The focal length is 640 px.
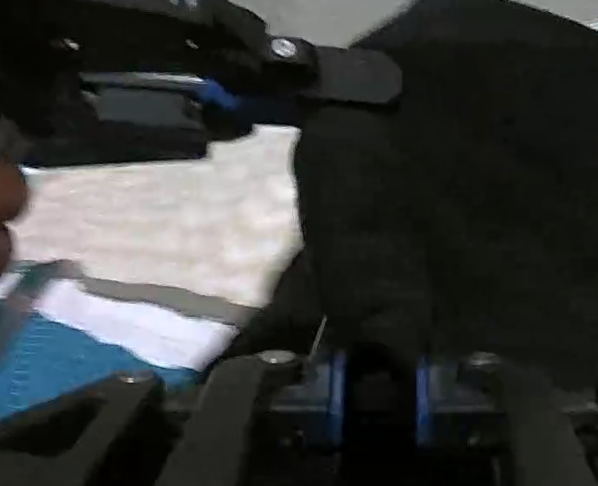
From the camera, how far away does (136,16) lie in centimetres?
13.5

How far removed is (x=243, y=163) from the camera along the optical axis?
1.909ft

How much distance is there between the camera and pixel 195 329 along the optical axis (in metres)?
0.408

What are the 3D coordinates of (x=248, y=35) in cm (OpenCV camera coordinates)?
(-1.3, -5.0, 15.1)

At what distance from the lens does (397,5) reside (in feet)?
2.337

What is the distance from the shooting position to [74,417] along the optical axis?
0.265ft

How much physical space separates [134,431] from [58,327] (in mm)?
459

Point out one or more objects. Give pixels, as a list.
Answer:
- pants [527,158]

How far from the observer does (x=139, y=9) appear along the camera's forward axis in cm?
13.2

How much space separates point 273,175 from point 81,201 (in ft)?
0.946

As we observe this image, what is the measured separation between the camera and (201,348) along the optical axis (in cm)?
39.2

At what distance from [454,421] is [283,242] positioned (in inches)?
14.07

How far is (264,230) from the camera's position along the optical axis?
0.465 meters

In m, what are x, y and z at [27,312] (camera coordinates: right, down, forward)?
(-0.248, 0.067, 0.553)
